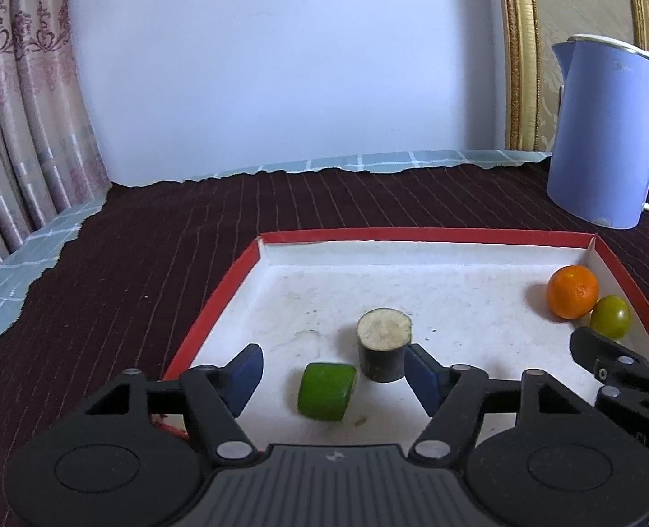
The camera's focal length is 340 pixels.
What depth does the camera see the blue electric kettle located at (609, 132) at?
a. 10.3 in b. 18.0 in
a.
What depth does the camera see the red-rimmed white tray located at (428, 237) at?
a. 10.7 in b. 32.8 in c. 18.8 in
a.
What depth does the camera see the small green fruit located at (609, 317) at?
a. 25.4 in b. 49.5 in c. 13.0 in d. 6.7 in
d.
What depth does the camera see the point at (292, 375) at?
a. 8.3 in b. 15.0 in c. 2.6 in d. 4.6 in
a.
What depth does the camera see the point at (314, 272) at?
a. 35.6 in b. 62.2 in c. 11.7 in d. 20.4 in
c.
